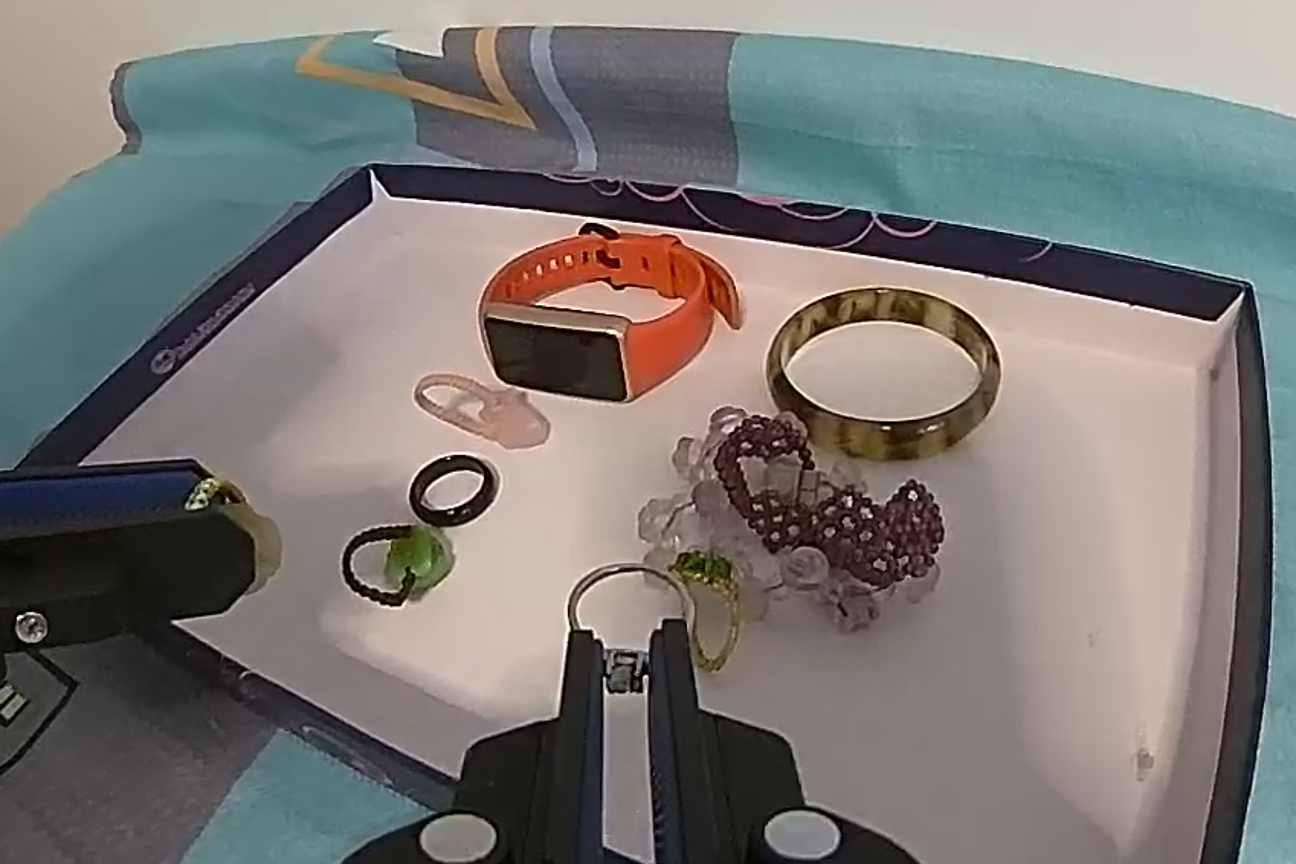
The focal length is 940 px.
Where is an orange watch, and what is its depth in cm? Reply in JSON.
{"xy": [565, 353], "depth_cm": 24.6}
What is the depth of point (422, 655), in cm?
20.2
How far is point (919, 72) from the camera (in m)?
0.299
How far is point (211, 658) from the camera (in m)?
0.180
